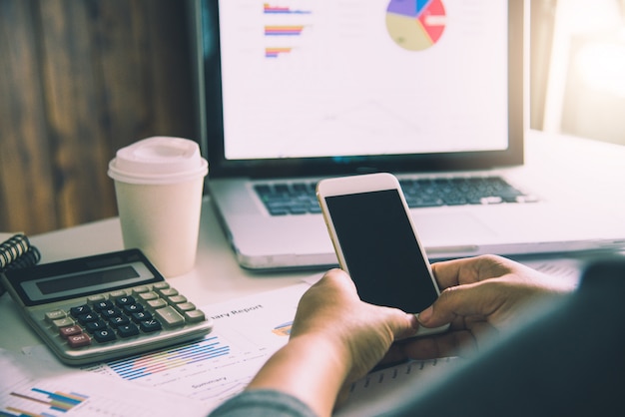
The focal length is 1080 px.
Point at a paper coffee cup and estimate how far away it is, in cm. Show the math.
Pixel: (161, 200)
Edge pixels: (153, 137), (170, 275)
Span in the image = √((170 − 153)² + (275 − 137)²) = 139 px
Actual span ≈ 12.0 cm
Depth = focal length × actual span / span in the image = 1080 × 12.0 / 139 = 93.2 cm
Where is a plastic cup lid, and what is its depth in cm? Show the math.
Pixel: (158, 162)
Edge pixels: (109, 165), (204, 159)
Span in the image = √((204 − 109)² + (165 − 159)²) = 95 px
Actual span ≈ 8.1 cm
Depth = focal length × actual span / span in the image = 1080 × 8.1 / 95 = 92.1 cm
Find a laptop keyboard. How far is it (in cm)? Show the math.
Pixel: (410, 190)
Edge pixels: (261, 198), (532, 196)
Span in the image = √((532 − 261)² + (198 − 196)²) = 271 px
Actual span ≈ 26.7 cm
Depth = focal length × actual span / span in the image = 1080 × 26.7 / 271 = 106.4 cm
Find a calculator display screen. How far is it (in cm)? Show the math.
Pixel: (85, 281)
Edge pixels: (24, 291), (150, 271)
Span in the image = √((150 − 24)² + (291 − 271)²) = 128 px
Actual span ≈ 10.4 cm
Depth = focal length × actual span / span in the image = 1080 × 10.4 / 128 = 87.8 cm
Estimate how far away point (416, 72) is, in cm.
110.3
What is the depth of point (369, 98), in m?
1.094
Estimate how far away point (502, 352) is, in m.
0.574
